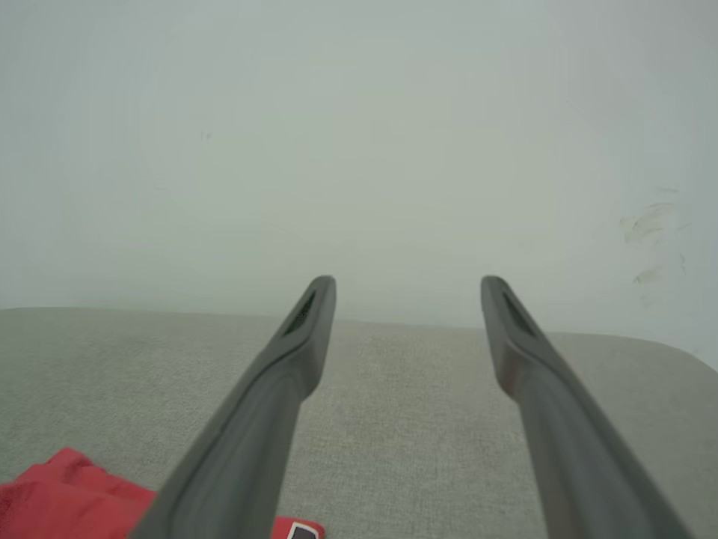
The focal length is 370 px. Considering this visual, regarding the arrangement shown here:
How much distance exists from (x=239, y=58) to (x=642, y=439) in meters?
0.723

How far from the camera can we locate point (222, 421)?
6.9 cm

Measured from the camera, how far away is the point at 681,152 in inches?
19.05

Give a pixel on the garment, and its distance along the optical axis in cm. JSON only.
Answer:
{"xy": [45, 497], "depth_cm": 23.0}

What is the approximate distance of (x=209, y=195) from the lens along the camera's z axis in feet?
2.289

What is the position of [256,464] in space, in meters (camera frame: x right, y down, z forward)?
(-0.017, 0.033, 0.065)

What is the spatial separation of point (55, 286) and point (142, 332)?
51.8cm

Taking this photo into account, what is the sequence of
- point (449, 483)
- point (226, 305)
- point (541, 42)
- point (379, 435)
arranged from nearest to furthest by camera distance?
1. point (449, 483)
2. point (379, 435)
3. point (541, 42)
4. point (226, 305)

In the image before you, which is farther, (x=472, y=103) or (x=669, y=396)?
(x=472, y=103)

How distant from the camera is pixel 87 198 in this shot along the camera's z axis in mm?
769

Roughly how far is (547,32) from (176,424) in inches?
25.56

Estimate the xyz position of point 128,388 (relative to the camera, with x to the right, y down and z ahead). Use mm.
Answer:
(-230, 119, 391)

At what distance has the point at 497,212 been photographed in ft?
1.905

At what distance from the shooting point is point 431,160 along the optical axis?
1.903 ft

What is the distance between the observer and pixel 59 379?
41.6 centimetres

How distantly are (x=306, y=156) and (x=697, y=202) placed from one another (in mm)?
627

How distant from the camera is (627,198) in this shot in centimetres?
52.4

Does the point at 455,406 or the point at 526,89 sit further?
the point at 526,89
